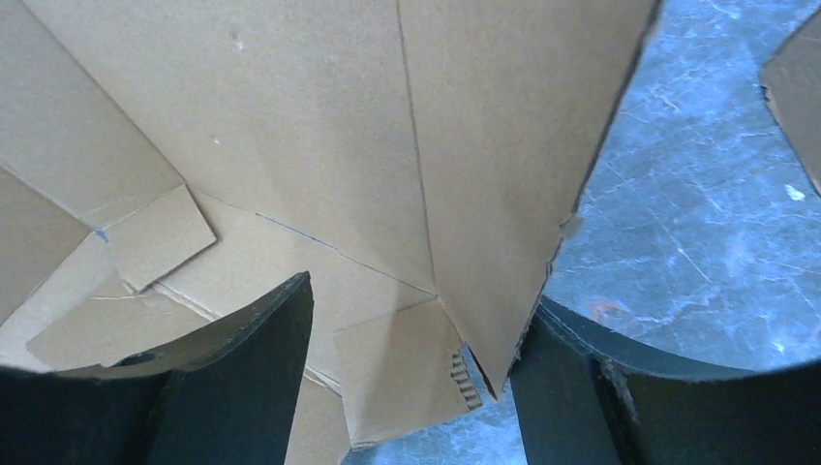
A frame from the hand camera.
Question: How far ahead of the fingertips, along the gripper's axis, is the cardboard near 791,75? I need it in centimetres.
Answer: Approximately 12.9 centimetres.

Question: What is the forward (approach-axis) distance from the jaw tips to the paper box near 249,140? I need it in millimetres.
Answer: I'd say 56 millimetres.

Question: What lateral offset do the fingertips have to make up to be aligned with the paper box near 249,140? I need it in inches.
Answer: Should be 2.5 inches to the left.

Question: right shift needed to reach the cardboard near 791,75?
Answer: Yes

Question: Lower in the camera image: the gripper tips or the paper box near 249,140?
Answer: In the camera image, the gripper tips appear lower than the paper box near 249,140.

